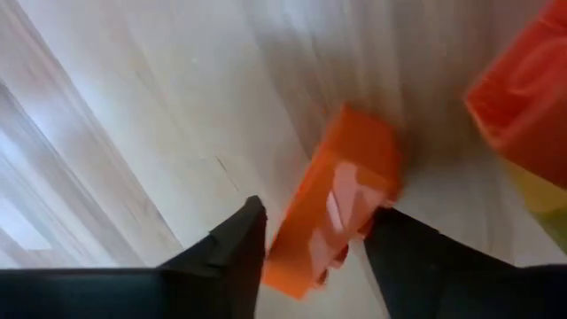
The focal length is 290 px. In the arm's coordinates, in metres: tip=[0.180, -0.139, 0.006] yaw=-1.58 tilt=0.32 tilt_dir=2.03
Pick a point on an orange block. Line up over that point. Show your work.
Orange block: pixel (337, 199)
Spot straight below the gripper: (312, 211)
Gap right in the picture ≈ 0.011 m
Gap up in the picture ≈ 0.022 m
Picture right, in the arm's axes = (cos(yaw), sin(yaw)) = (cos(-1.58), sin(-1.58)) = (-0.009, -1.000)
Picture up, in the arm's axes = (-sin(yaw), cos(yaw)) = (1.000, -0.009)
Move = gap right · picture right + gap up · picture up = 0.011 · (-0.009, -1.000) + 0.022 · (1.000, -0.009) = (0.022, -0.011) m
Goal = tip + move = (0.180, -0.139) + (0.022, -0.011) = (0.202, -0.150) m
Distance to move = √(0.022² + (-0.011)²) = 0.025 m
Lined up already (within 0.02 m)? 0.025 ≥ 0.02, so no
